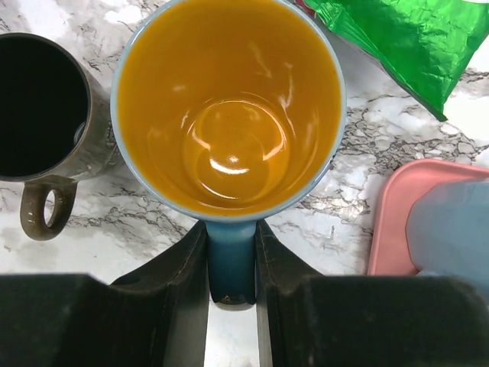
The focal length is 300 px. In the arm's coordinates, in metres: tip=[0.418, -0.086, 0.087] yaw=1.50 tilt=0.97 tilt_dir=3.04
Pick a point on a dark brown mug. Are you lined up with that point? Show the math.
Dark brown mug: at (58, 141)
Where the gripper would land, going straight down: (233, 224)
Error right in the image: about -0.116 m
Error up in the image: about 0.054 m
Image right, in the arm's axes = (cos(yaw), sin(yaw)) = (cos(1.50), sin(1.50)) = (0.071, 0.997)
Image up, in the arm's axes = (-sin(yaw), cos(yaw)) = (-0.997, 0.071)
Move = error right * image right + error up * image up = -0.116 * (0.071, 0.997) + 0.054 * (-0.997, 0.071) = (-0.062, -0.112) m
Target = tip + move = (0.418, -0.086) + (-0.062, -0.112) = (0.356, -0.198) m
Length of the move = sqrt((-0.062)^2 + (-0.112)^2) = 0.128 m
Lined up (within 0.02 m)? 0.128 >= 0.02, so no
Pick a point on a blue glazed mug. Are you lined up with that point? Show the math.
Blue glazed mug: at (277, 82)
Where the gripper would land, going straight down: (233, 224)
Error right in the image: about 0.020 m
Error up in the image: about 0.066 m
Image right, in the arm's axes = (cos(yaw), sin(yaw)) = (cos(1.50), sin(1.50)) = (0.071, 0.997)
Image up, in the arm's axes = (-sin(yaw), cos(yaw)) = (-0.997, 0.071)
Move = error right * image right + error up * image up = 0.020 * (0.071, 0.997) + 0.066 * (-0.997, 0.071) = (-0.064, 0.025) m
Target = tip + move = (0.418, -0.086) + (-0.064, 0.025) = (0.354, -0.061) m
Length of the move = sqrt((-0.064)^2 + 0.025^2) = 0.069 m
Lined up (within 0.02 m)? 0.069 >= 0.02, so no
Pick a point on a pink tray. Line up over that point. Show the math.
Pink tray: at (418, 176)
Where the gripper would land, going straight down: (233, 224)
Error right in the image: about 0.135 m
Error up in the image: about 0.033 m
Image right, in the arm's axes = (cos(yaw), sin(yaw)) = (cos(1.50), sin(1.50)) = (0.071, 0.997)
Image up, in the arm's axes = (-sin(yaw), cos(yaw)) = (-0.997, 0.071)
Move = error right * image right + error up * image up = 0.135 * (0.071, 0.997) + 0.033 * (-0.997, 0.071) = (-0.023, 0.137) m
Target = tip + move = (0.418, -0.086) + (-0.023, 0.137) = (0.395, 0.051) m
Length of the move = sqrt((-0.023)^2 + 0.137^2) = 0.139 m
Already lined up (within 0.02 m)? 0.139 >= 0.02, so no
